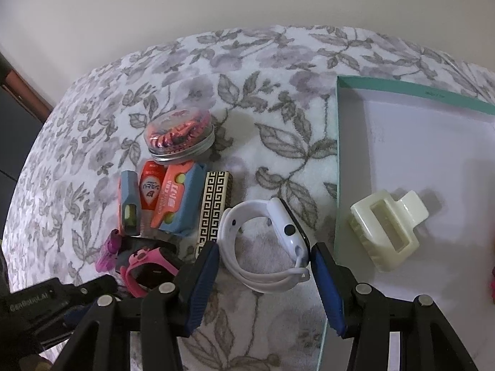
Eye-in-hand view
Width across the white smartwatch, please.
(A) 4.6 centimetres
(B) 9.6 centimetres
A
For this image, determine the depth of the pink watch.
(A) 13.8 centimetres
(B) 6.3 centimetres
A
